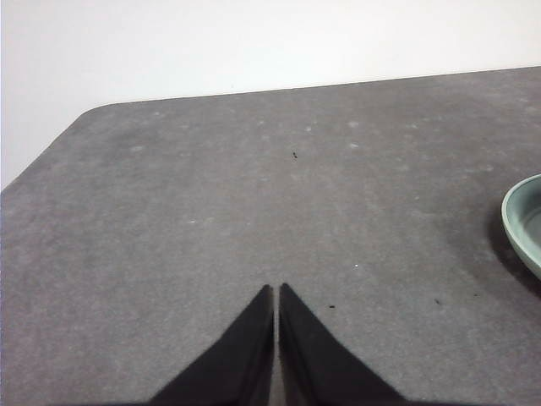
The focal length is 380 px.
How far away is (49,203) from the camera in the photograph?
0.411 metres

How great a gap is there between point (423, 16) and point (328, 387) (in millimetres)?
717

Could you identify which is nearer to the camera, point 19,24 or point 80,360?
point 80,360

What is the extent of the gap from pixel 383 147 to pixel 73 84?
535mm

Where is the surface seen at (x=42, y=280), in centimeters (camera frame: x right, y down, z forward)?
(-18.8, 6.2, 31.0)

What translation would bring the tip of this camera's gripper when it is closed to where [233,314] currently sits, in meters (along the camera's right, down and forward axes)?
(-0.031, 0.048, 0.145)

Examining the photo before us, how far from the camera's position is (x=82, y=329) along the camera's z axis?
266 mm

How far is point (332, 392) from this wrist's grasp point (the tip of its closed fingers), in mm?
55

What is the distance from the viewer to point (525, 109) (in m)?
0.548

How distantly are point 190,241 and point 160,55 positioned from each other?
0.437 metres

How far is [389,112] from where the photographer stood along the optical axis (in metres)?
0.573

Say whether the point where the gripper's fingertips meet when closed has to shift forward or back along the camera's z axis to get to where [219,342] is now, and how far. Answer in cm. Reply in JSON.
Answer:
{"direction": "back", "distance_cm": 3.7}

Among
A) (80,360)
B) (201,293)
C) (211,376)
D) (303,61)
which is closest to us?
(211,376)

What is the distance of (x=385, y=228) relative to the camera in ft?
1.112

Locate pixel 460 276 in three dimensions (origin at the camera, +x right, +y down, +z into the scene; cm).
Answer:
(13.6, 5.4, 28.6)

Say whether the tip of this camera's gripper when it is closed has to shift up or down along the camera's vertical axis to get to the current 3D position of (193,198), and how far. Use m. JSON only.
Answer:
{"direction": "up", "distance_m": 0.035}

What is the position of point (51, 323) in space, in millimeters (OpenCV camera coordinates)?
(-159, 85, 272)

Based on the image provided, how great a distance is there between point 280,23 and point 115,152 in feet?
1.122

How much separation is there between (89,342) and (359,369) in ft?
0.777

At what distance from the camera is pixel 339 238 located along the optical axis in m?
0.331

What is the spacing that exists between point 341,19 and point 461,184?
0.390 meters

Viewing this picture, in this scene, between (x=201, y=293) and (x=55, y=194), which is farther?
(x=55, y=194)

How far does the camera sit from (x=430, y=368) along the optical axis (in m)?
0.226

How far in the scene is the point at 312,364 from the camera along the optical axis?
0.252 ft

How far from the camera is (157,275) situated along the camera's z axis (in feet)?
1.007

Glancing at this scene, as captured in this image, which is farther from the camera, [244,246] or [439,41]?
[439,41]

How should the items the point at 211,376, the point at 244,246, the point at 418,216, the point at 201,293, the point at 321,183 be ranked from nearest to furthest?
the point at 211,376
the point at 201,293
the point at 244,246
the point at 418,216
the point at 321,183
